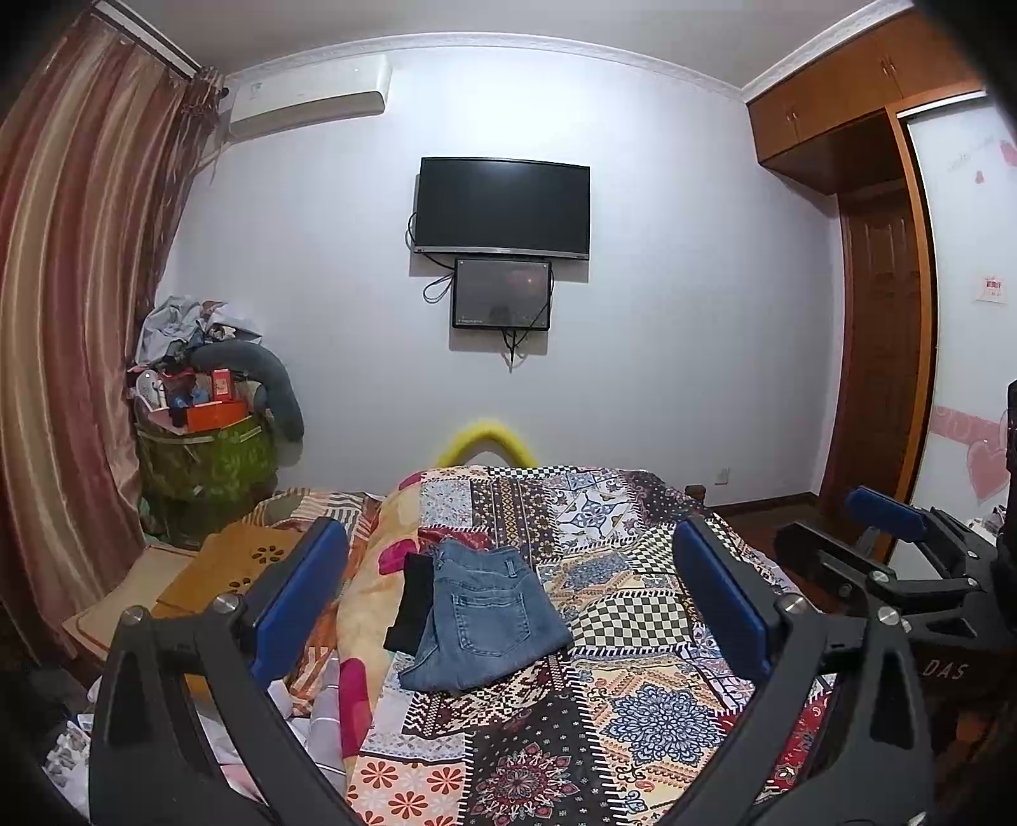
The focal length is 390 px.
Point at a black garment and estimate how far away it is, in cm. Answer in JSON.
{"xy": [410, 604], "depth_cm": 59.1}
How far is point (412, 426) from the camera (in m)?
1.668
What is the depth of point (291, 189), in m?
1.397
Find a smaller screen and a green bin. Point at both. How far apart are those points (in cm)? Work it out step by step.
Smaller screen: pixel (501, 294), depth ≈ 151.5 cm
Green bin: pixel (204, 458), depth ≈ 113.6 cm
Difference in the image plane ≈ 129.3 cm
Depth difference = 151.5 - 113.6 = 37.9 cm
Total distance = √(difference in the image plane² + depth difference²) = √(129.3² + 37.9²) = 134.7 cm
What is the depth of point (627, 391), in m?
1.727
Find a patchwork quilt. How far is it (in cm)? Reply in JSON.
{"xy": [636, 699], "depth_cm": 32.2}
